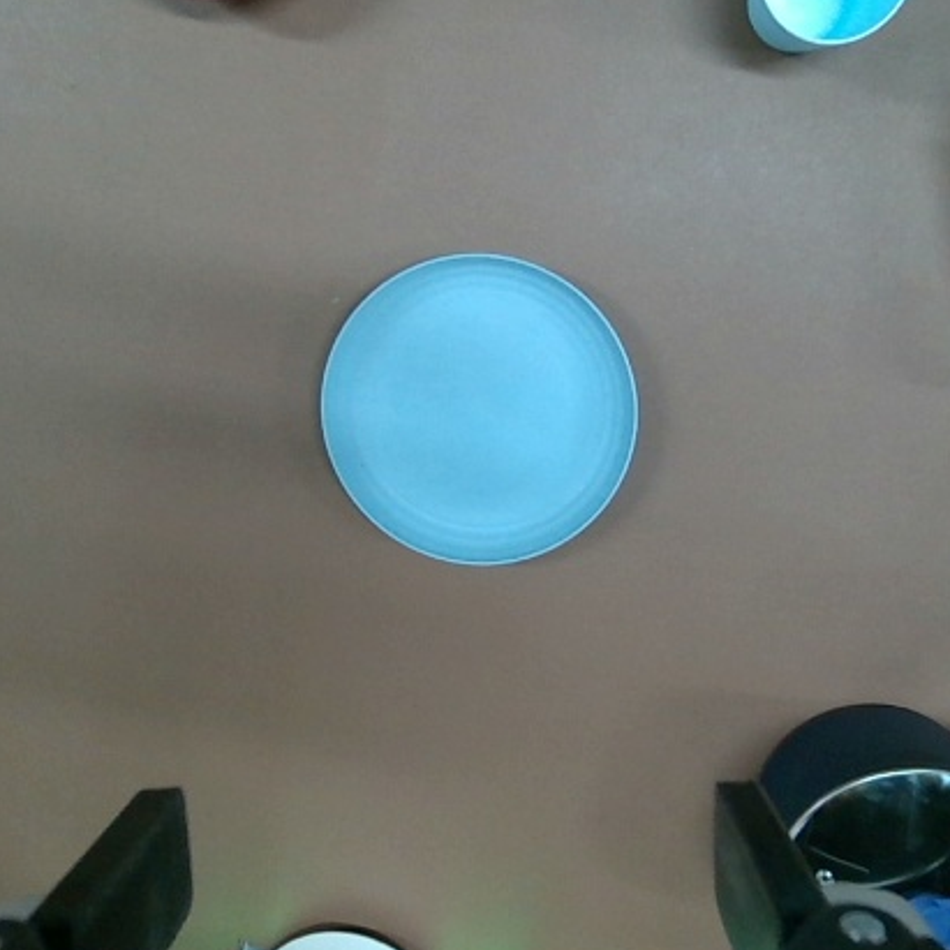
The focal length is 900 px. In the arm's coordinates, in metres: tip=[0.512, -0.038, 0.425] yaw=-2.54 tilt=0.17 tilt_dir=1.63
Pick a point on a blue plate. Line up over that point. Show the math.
Blue plate: at (479, 407)
Spot straight below the gripper: (547, 392)
Error right in the image ≈ -0.045 m
Error up in the image ≈ -0.010 m
Image right, in the arm's axes = (cos(yaw), sin(yaw)) = (cos(-2.54), sin(-2.54)) = (-0.824, -0.566)
Image up, in the arm's axes = (-sin(yaw), cos(yaw)) = (0.566, -0.824)
Move = error right * image right + error up * image up = -0.045 * (-0.824, -0.566) + (-0.010) * (0.566, -0.824) = (0.031, 0.034) m
Goal = tip + move = (0.512, -0.038) + (0.031, 0.034) = (0.543, -0.004) m
Length of the move = sqrt(0.031^2 + 0.034^2) = 0.046 m
Already lined up (within 0.02 m)? 0.046 >= 0.02, so no
